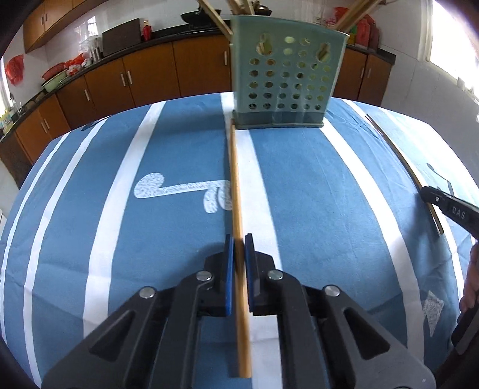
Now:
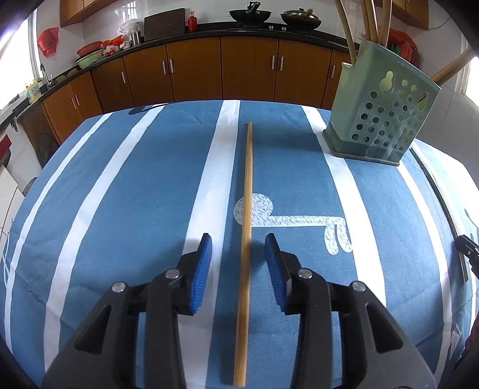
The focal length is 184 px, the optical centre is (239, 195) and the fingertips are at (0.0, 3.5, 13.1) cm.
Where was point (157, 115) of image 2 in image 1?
[100, 127]
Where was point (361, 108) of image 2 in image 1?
[246, 77]
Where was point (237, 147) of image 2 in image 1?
[149, 140]
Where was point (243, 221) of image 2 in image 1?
[139, 195]
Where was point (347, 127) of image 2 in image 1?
[239, 99]
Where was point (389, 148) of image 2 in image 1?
[301, 110]
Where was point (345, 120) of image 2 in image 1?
[237, 94]
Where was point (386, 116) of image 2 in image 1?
[281, 78]
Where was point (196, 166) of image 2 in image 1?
[117, 162]
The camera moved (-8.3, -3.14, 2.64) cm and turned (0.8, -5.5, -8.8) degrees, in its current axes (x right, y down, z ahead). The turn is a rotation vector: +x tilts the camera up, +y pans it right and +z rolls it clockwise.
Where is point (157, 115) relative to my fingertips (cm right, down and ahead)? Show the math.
Same point in image 1: (100, 127)
Lens distortion: too large to triangulate
Estimated depth ≈ 25.6 cm
Right of the camera ≈ -13.2 cm
Down from the camera ≈ -13.0 cm
Offset = (right, down, depth) - fingertips = (-13.2, -13.0, 25.6) - (0.0, 3.5, 13.1) = (-13.2, -16.5, 12.5) cm
Would closing now pinch that exact spot? no
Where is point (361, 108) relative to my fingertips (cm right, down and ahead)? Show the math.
Same point in image 1: (246, 77)
Lens distortion: too large to triangulate
Estimated depth ≈ 14.3 cm
Right of the camera ≈ 12.6 cm
Down from the camera ≈ -9.0 cm
Offset = (right, down, depth) - fingertips = (12.6, -9.0, 14.3) - (0.0, 3.5, 13.1) = (12.6, -12.5, 1.2) cm
Would closing now pinch that exact spot? no
